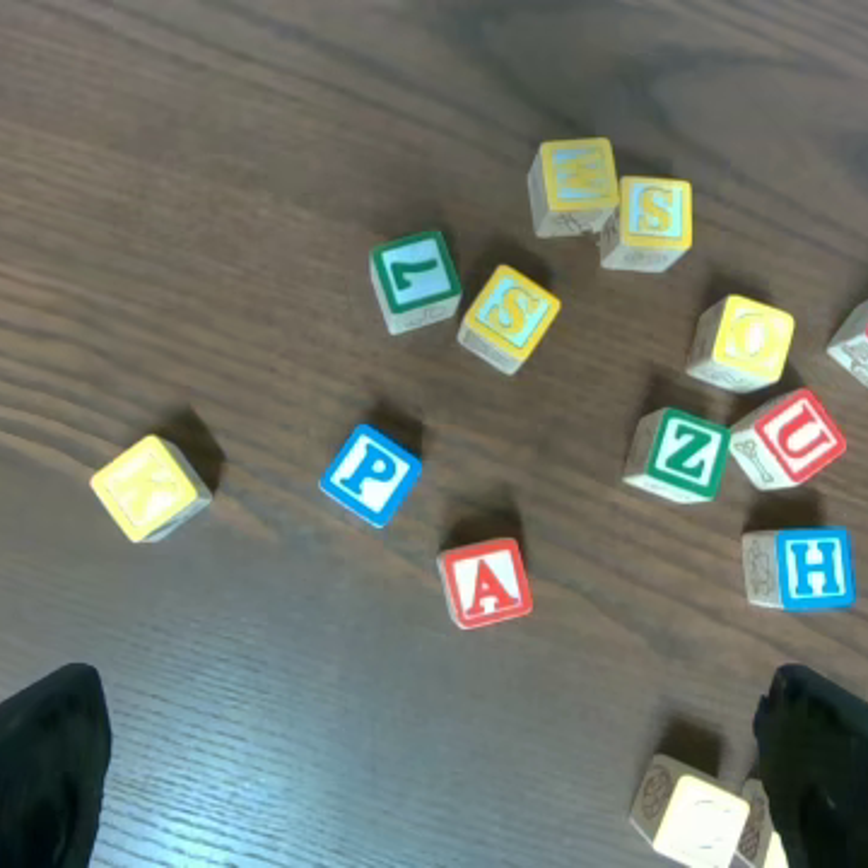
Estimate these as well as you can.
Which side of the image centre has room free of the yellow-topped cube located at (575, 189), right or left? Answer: left
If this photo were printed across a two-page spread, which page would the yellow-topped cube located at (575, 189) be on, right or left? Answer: right
